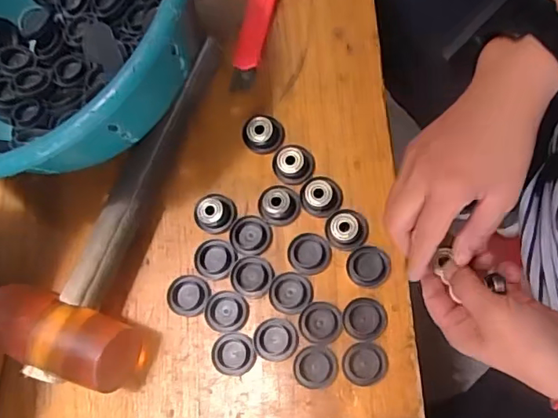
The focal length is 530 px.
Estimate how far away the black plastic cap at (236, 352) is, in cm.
41.0
